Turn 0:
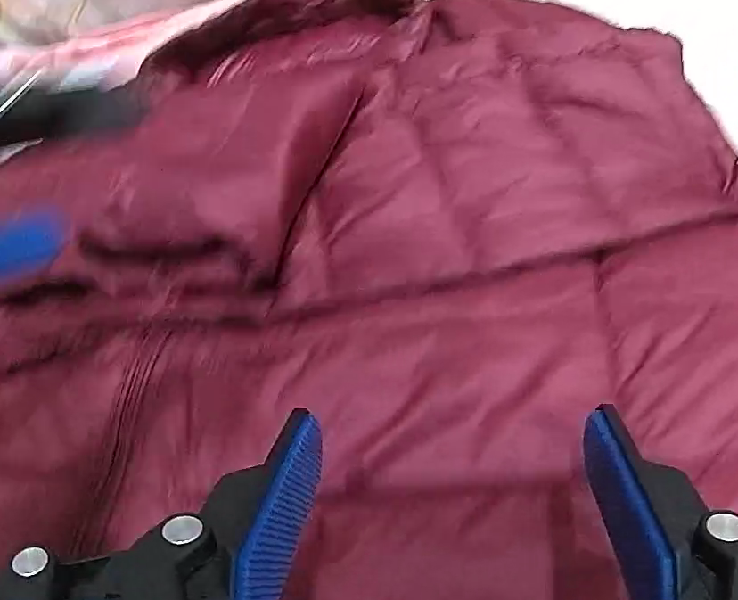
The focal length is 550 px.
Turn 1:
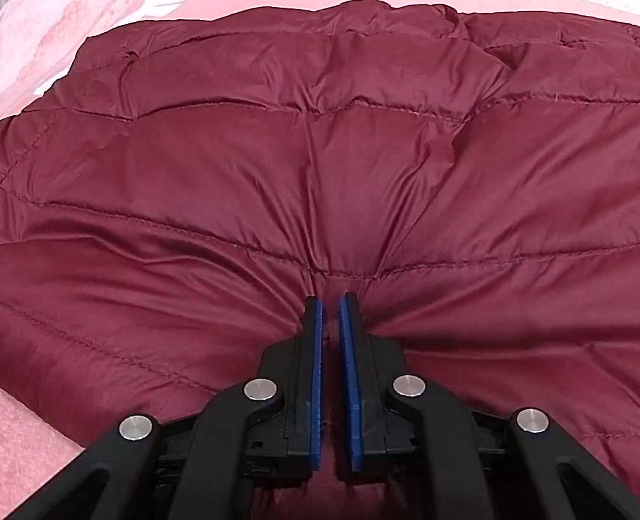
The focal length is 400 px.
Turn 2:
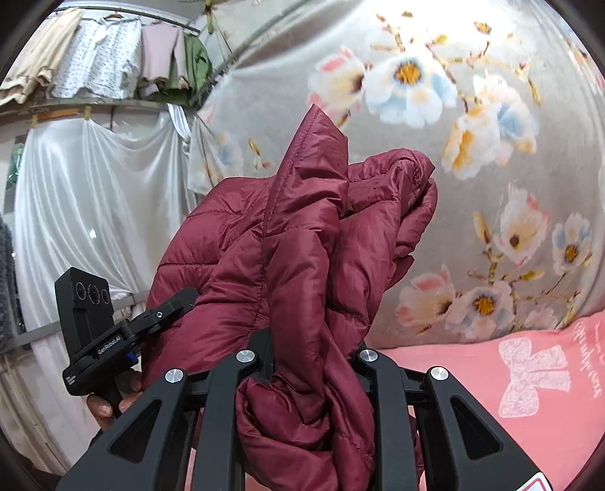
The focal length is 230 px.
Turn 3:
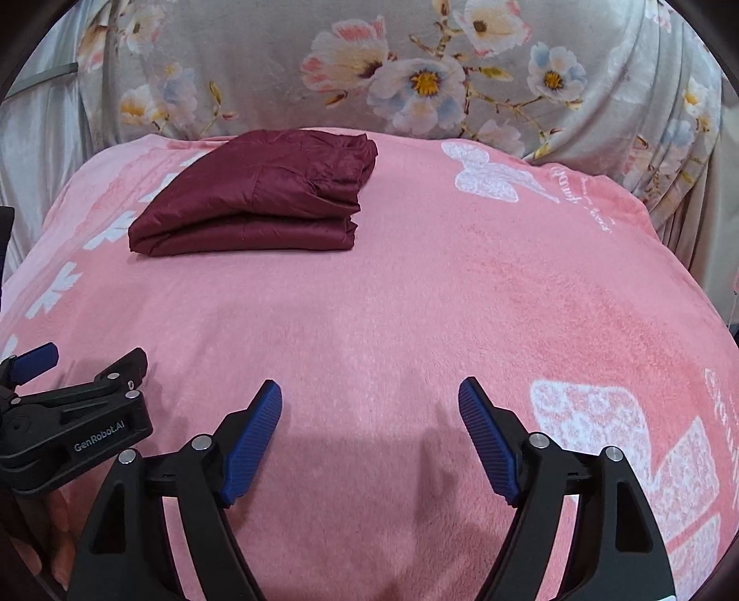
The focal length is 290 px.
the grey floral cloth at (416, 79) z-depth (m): 0.45
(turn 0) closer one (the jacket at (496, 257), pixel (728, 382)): pixel (728, 382)
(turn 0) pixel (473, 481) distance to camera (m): 0.16
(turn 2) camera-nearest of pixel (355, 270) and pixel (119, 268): pixel (355, 270)
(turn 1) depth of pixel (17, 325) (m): 0.12
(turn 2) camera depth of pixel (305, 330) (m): 0.07
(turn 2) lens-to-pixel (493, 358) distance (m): 0.43
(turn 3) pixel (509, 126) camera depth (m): 0.51
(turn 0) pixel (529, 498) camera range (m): 0.15
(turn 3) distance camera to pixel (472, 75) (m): 0.42
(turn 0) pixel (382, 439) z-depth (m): 0.17
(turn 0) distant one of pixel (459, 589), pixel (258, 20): pixel (258, 20)
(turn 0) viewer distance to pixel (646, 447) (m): 0.13
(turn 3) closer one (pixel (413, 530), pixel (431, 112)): pixel (413, 530)
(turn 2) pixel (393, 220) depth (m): 0.10
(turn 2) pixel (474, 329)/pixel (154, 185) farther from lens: pixel (154, 185)
